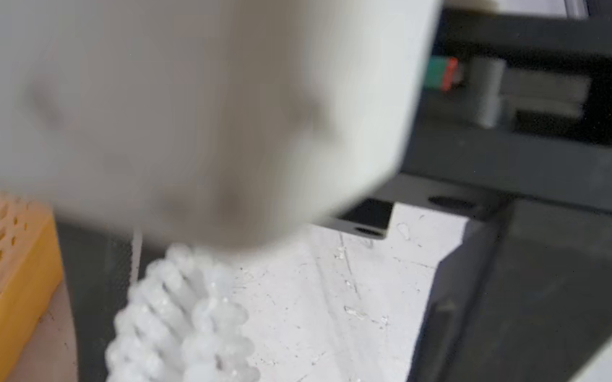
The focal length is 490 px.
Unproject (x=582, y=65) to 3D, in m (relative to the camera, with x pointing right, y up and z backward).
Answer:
(0.040, 0.017, -0.089)

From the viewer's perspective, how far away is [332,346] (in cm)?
25.0

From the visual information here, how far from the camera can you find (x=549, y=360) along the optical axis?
82 mm

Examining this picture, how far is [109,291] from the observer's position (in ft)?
0.314

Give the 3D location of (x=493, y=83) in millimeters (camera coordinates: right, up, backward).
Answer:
(28, 15, -88)

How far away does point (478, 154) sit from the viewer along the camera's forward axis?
84 mm

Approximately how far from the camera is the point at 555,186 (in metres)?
0.081

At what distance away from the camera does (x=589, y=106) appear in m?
0.091

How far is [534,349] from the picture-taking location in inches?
3.23

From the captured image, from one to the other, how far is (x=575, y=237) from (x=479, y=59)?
0.029 m

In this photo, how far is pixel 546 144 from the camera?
0.083m

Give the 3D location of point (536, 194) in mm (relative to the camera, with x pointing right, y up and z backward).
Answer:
(31, -1, -81)

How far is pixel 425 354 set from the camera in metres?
0.095

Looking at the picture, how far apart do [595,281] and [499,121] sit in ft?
0.085
